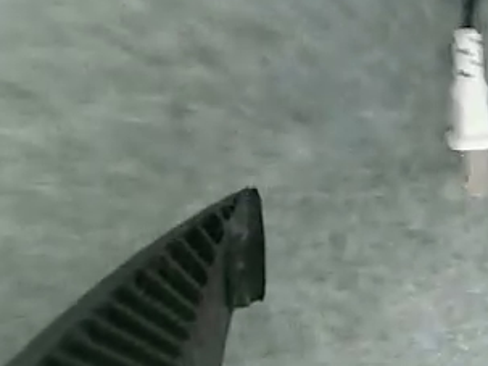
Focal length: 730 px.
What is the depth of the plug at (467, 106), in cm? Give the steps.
True span ≈ 5.5 cm
Opposite edges: (454, 39), (484, 192)
Apparent span = √((484 − 454)² + (192 − 39)²) = 156 px
Distance = focal length × true span ÷ apparent span = 730 × 5.5 ÷ 156 = 25.7 cm
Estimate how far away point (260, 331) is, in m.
0.25
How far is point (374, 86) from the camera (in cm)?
23.8
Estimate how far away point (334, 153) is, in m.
0.24
